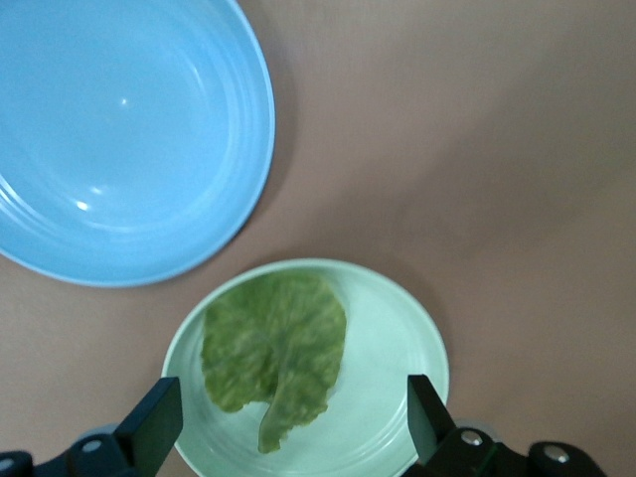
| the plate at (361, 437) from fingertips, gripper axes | 44 mm right; 109 mm down; 121 mm forward |
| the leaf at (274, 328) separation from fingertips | 103 mm |
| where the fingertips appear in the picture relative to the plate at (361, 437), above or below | above |
